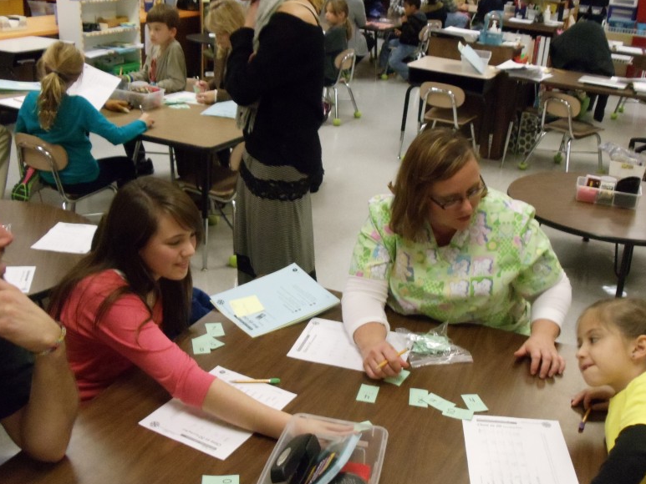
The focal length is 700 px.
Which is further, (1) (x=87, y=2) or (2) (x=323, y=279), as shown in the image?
(1) (x=87, y=2)

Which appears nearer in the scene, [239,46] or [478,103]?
[239,46]

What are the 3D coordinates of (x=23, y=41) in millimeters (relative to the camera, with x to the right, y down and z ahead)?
(-2324, -1561, 5471)

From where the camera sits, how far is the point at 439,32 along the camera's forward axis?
736cm

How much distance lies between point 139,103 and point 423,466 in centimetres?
349

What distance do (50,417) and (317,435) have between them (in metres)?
0.49

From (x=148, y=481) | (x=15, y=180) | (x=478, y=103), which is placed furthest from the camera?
(x=478, y=103)

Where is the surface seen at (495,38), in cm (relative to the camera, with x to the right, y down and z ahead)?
(162, -191, 659)

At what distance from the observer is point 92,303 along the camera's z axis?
159cm

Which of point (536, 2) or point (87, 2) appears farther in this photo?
point (536, 2)

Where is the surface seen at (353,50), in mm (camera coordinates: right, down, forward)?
(302, -1872, 6859)

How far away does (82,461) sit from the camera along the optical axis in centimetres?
132

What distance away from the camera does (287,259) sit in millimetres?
2727

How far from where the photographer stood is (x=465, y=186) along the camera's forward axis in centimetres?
175

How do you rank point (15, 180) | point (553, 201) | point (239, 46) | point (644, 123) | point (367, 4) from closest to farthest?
point (239, 46) → point (553, 201) → point (15, 180) → point (644, 123) → point (367, 4)

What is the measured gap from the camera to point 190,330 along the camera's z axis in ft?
5.91

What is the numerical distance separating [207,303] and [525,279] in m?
0.90

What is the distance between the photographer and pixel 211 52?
607cm

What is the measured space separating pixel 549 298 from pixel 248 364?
828 mm

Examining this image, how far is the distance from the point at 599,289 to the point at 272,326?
2.69 meters

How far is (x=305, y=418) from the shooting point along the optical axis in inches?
53.2

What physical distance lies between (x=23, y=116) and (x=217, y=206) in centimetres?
132

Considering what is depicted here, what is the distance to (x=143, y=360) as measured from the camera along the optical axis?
4.97ft
